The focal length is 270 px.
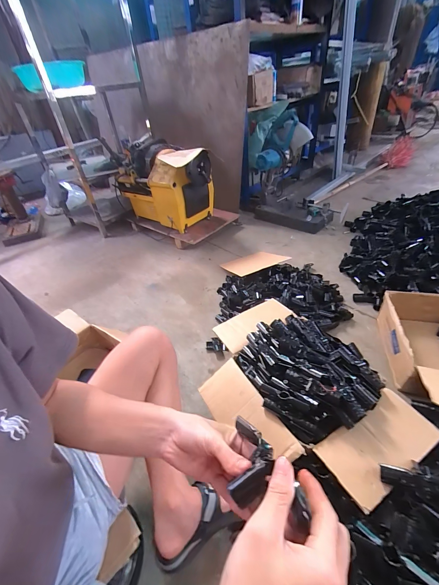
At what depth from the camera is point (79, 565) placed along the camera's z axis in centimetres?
40.1

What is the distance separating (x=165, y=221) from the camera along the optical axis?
1605mm

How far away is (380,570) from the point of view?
1.517 feet

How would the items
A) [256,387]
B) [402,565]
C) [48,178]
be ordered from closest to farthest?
[402,565], [256,387], [48,178]

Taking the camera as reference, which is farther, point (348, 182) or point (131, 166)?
point (348, 182)

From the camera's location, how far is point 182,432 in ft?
1.14

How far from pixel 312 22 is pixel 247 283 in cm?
173.6

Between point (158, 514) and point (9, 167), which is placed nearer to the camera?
point (158, 514)

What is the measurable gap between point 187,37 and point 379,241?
1.46 metres

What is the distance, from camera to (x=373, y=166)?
7.680ft

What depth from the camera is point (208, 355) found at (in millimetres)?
987

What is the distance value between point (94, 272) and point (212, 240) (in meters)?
0.71

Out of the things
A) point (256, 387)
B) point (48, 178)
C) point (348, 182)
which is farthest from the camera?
point (348, 182)

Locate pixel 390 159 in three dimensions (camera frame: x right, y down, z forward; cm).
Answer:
(144.8, -113.0, 226.6)

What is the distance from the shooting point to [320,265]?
4.334 feet

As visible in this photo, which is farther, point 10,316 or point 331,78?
point 331,78

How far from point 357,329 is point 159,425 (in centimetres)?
88.9

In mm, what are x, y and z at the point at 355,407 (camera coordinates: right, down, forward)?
(296, 250, 581)

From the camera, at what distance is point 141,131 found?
2.04 meters

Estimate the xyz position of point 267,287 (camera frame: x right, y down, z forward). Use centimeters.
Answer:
(19.8, -2.0, 111.2)

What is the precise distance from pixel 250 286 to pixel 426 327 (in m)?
0.66

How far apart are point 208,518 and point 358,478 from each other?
12.51 inches

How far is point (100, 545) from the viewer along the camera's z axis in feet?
1.46
